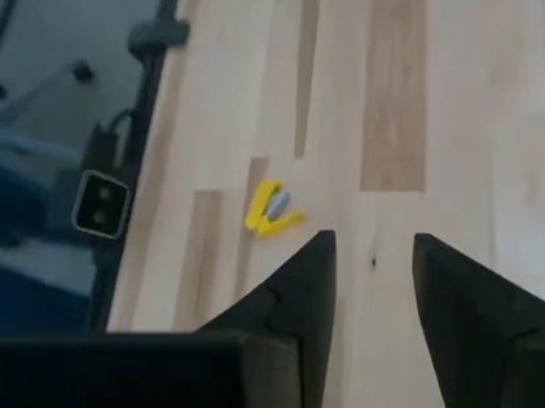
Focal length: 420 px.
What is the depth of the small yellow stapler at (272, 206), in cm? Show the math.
True size: about 3.7 cm
Edge pixels: (246, 227), (287, 196)
Size in the image = sqrt((287 - 246)^2 + (227 - 196)^2) = 51 px
Distance = focal length * true size / size in the image = 420 * 3.7 / 51 = 30.5 cm
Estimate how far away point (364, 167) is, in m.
0.311
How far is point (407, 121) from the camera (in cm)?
31.6
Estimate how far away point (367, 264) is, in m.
0.287
